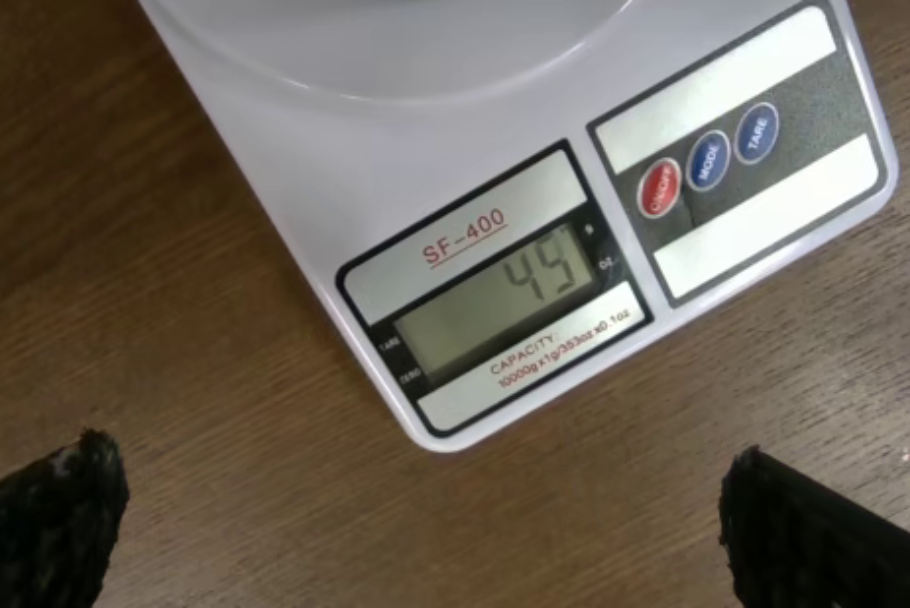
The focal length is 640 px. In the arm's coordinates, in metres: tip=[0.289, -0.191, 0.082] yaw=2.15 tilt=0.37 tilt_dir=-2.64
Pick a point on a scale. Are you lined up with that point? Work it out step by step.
Scale: pixel (513, 302)
Spot straight below the gripper: (422, 360)
Offset right in the image ≈ 0.023 m
Offset up in the image ≈ 0.016 m
Image right, in the arm's axes = (cos(yaw), sin(yaw)) = (cos(2.15), sin(2.15)) = (-0.547, 0.837)
Image up, in the arm's axes = (-sin(yaw), cos(yaw)) = (-0.837, -0.547)
Move = offset right · image right + offset up · image up = 0.023 · (-0.547, 0.837) + 0.016 · (-0.837, -0.547) = (-0.026, 0.010) m
New position = tip + move = (0.289, -0.191) + (-0.026, 0.010) = (0.263, -0.181) m
Length of the move = √((-0.026)² + 0.010²) = 0.028 m
Lined up (within 0.02 m)? 0.028 ≥ 0.02, so no
